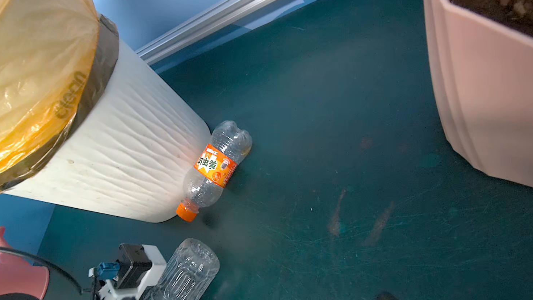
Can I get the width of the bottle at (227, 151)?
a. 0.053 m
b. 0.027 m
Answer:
a. 0.053 m
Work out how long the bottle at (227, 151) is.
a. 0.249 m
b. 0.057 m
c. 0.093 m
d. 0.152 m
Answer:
d. 0.152 m
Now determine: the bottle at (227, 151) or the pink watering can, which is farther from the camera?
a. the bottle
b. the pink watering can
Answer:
b. the pink watering can
